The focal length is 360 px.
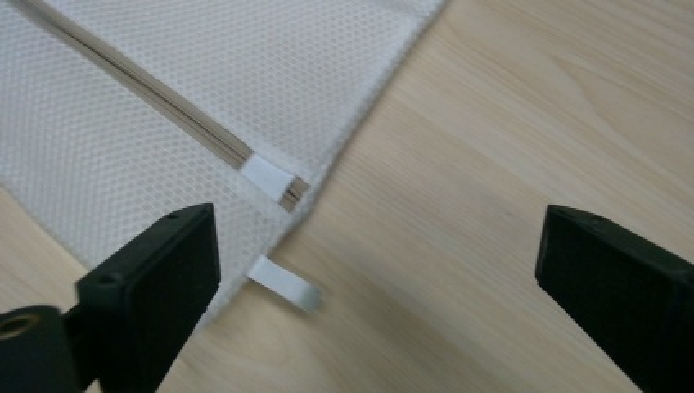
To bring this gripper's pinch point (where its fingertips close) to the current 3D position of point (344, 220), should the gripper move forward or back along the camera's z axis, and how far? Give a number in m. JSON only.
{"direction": "forward", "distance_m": 0.053}

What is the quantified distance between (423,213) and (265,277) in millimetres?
77

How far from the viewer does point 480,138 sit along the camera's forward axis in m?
0.175

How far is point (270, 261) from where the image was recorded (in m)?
0.161

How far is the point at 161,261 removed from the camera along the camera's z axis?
0.214 ft

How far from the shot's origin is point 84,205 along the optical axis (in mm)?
170

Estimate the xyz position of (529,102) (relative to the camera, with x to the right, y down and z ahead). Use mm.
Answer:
(93, -47, 179)

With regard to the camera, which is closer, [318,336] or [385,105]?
[318,336]

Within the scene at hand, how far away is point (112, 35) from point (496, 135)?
21.1 centimetres

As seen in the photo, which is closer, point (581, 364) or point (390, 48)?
point (581, 364)

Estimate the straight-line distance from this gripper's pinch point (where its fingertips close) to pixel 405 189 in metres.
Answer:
0.060

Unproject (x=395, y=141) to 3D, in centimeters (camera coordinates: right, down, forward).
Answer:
(2.4, -2.7, 17.5)

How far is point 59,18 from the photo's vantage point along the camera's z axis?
197 mm

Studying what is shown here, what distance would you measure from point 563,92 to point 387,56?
9.2cm

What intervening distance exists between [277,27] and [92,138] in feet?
0.364

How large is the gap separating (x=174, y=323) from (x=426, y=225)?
0.387 feet

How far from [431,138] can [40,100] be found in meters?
0.203

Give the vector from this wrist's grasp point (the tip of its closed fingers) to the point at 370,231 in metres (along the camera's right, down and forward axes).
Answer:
(0.002, 0.010, 0.052)

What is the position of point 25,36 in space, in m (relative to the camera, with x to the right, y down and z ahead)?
(-0.176, -0.087, 0.194)

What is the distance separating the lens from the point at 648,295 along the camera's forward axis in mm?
65

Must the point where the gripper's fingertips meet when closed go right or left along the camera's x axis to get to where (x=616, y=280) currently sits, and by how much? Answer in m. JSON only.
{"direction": "right", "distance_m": 0.046}

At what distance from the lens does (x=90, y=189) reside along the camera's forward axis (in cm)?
17.1

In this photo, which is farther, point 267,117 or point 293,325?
point 267,117

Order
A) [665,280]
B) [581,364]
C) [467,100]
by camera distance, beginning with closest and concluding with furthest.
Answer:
[665,280] → [581,364] → [467,100]

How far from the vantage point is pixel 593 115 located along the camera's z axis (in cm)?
17.7

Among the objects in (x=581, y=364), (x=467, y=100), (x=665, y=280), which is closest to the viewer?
(x=665, y=280)

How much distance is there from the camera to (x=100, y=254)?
0.163 m
